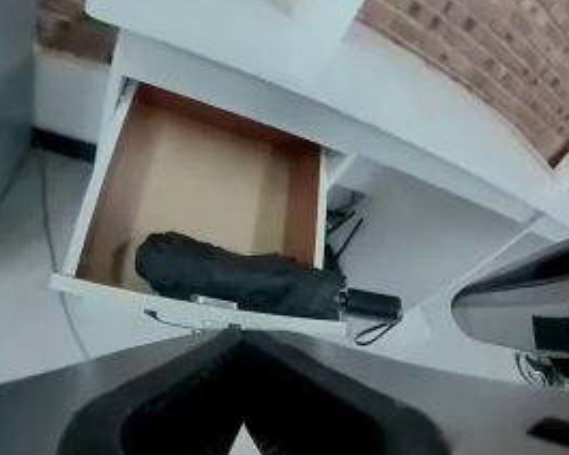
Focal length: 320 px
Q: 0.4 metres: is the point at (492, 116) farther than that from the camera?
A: Yes
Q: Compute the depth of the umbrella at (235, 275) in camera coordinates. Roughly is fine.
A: Estimated at 0.36 metres.
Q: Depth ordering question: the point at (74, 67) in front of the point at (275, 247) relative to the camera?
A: No
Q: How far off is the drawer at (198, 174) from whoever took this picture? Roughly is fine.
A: It's about 0.47 metres away.
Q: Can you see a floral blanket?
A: No
